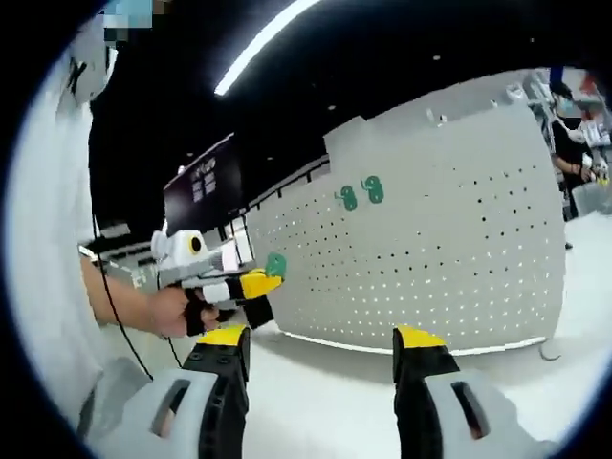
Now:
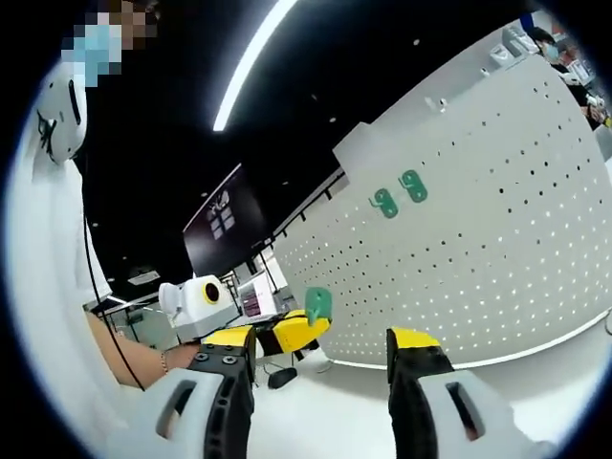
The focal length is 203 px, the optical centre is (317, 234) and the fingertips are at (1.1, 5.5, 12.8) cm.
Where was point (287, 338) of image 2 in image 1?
[249, 286]
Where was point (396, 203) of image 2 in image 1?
[357, 200]
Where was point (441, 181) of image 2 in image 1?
[397, 189]
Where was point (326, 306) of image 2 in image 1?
[281, 268]
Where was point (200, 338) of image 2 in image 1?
[180, 281]
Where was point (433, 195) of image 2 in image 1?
[389, 200]
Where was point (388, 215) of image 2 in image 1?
[348, 208]
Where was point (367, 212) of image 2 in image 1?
[331, 202]
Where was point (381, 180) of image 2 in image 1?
[349, 178]
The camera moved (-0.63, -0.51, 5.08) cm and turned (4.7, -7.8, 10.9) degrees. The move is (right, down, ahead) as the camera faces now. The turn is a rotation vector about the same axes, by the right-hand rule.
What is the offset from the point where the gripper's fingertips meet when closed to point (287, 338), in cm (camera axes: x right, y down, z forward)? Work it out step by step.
Match in image 1: (249, 286)
Lens distortion: too large to triangulate
Depth ≈ 17.7 cm
Right of the camera ≈ -2.9 cm
Down from the camera ≈ 10.1 cm
From the fingertips = (right, down, depth) - fingertips = (-2.9, 10.1, 17.7) - (1.1, 5.5, 12.8) = (-4.0, 4.6, 4.9) cm
Would closing now pinch that exact spot? no
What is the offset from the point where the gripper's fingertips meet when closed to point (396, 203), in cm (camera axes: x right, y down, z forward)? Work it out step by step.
Match in image 1: (357, 200)
Lens distortion: too large to triangulate
Depth ≈ 27.0 cm
Right of the camera ≈ 11.2 cm
Down from the camera ≈ -4.5 cm
From the fingertips = (right, down, depth) - fingertips = (11.2, -4.5, 27.0) - (1.1, 5.5, 12.8) = (10.1, -10.0, 14.2) cm
Would closing now pinch that exact spot? no
